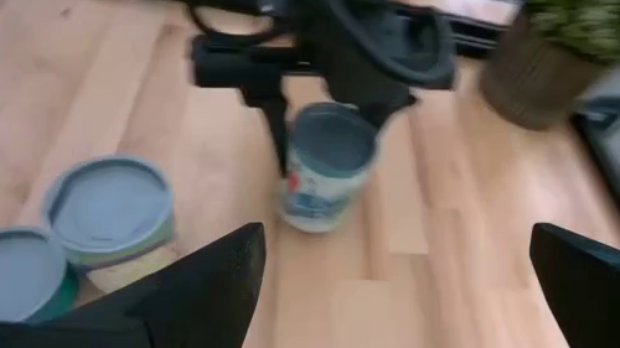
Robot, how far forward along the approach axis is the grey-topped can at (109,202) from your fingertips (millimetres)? 115
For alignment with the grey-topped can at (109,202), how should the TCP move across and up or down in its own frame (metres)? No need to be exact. left 0.16, then down 0.04
